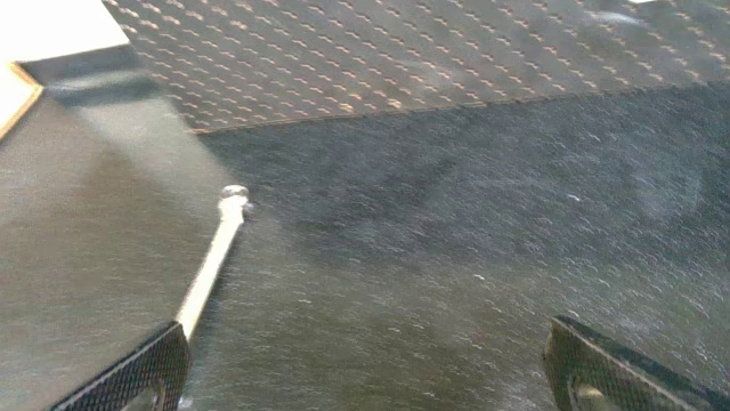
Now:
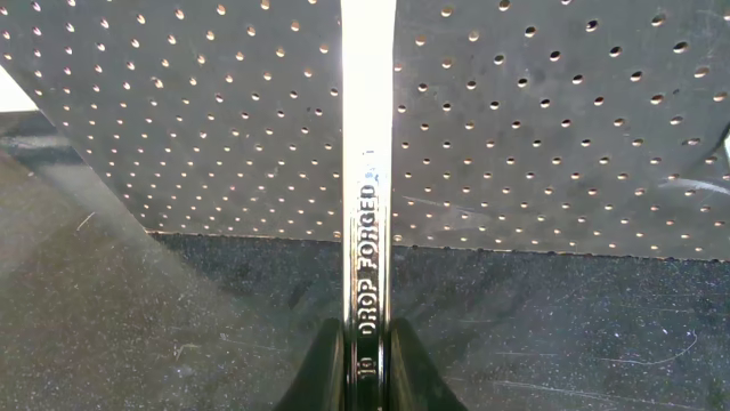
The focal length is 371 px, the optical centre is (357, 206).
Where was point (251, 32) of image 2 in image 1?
out of view
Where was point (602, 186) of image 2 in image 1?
[545, 30]
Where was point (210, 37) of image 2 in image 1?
out of view
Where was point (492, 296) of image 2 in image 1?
[470, 136]
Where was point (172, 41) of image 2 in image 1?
out of view
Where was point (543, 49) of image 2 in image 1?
out of view
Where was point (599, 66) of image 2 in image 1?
out of view
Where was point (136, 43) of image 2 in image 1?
out of view
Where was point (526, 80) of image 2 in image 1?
out of view
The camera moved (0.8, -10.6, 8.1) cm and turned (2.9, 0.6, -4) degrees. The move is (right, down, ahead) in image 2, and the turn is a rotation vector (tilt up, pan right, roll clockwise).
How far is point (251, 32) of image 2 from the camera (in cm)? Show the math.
In image 1: out of view, so can't triangulate
Depth by eye ≈ 20.5 cm
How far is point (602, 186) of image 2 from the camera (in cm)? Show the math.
In image 1: (545, 30)
Lens distortion: small
Corrected for the turn = (545, 30) rotated by (-2.9, -0.6, 4) degrees = (547, 66)
Disparity in y = 66 - 186 = -120 px
Pixels from centre = 66 - 206 = -140 px
Depth = (focal length × move down - pixels from centre × move ahead) / disparity = (371 × (-10.6) - (-140) × 8.1) / (-120) = (-3932.6 - (-1134)) / (-120) = -2798.6 / (-120) = 23.3 cm
